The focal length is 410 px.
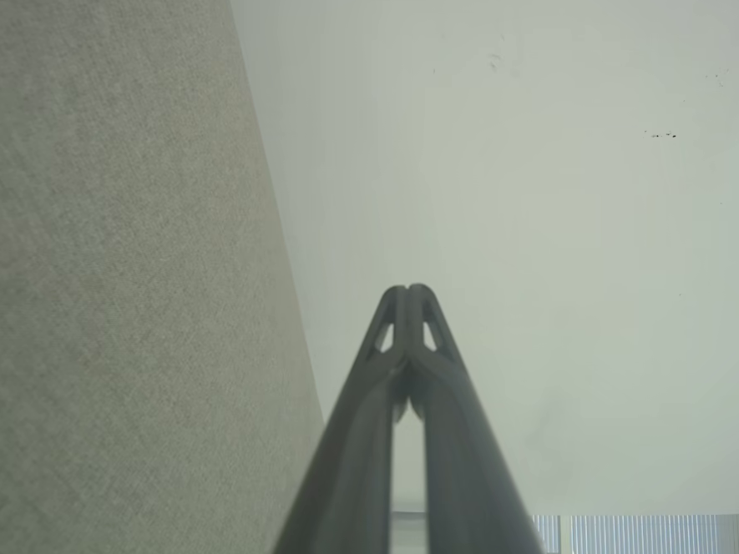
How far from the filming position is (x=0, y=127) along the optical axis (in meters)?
0.144

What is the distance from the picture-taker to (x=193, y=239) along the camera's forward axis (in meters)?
0.253

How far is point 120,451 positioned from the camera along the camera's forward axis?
0.661ft

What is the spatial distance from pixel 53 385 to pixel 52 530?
5.7 cm

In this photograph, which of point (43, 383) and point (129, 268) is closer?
point (43, 383)

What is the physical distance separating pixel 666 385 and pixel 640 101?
2.044ft

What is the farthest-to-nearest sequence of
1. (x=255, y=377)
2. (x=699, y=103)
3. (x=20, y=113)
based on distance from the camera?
(x=699, y=103)
(x=255, y=377)
(x=20, y=113)

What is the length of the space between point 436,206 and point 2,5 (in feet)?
1.779

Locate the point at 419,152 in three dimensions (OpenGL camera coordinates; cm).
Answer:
(7.1, 18.1, -58.5)

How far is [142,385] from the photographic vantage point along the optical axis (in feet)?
0.700

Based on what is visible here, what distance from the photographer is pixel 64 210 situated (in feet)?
0.555

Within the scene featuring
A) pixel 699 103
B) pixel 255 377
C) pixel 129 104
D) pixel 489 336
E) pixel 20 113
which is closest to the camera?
pixel 20 113

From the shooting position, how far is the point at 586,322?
0.730 meters

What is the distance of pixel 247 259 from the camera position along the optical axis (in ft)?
1.062

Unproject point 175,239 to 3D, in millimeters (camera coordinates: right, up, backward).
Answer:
(-106, 21, -237)

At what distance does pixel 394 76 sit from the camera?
0.531m

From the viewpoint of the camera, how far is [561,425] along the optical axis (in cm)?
91.0

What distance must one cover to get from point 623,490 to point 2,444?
3.969 feet

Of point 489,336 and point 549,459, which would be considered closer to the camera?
point 489,336

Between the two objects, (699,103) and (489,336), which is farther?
(489,336)

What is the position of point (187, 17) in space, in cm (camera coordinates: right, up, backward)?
(-10.7, 15.3, -24.5)

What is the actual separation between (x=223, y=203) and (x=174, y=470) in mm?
166

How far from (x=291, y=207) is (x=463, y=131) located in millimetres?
292
